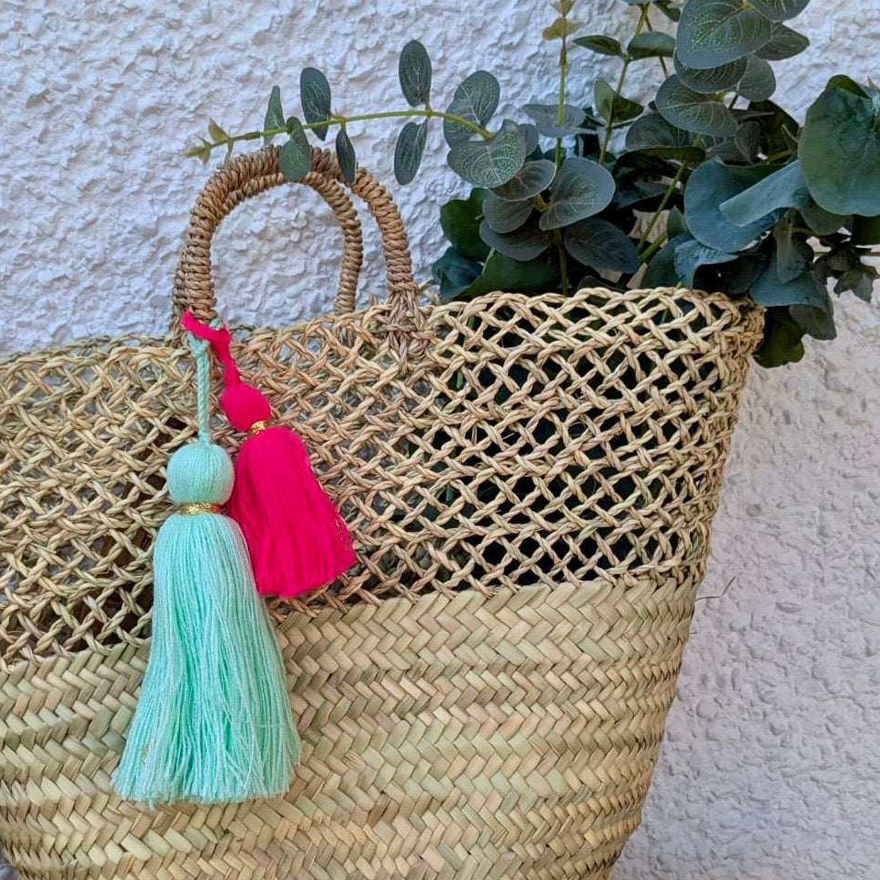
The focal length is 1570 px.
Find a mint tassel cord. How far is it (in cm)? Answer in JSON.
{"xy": [208, 649], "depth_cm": 72.9}
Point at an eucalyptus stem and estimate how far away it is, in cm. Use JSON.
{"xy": [344, 121], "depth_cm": 81.2}
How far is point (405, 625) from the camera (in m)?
0.793
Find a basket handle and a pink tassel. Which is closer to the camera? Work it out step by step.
Basket handle: at (333, 192), depth ≈ 86.0 cm
Pink tassel: at (276, 490), depth ≈ 74.8 cm
Comparison: 74.8 < 86.0
Closer: pink tassel
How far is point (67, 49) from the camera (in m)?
0.948
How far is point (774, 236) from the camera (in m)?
0.808
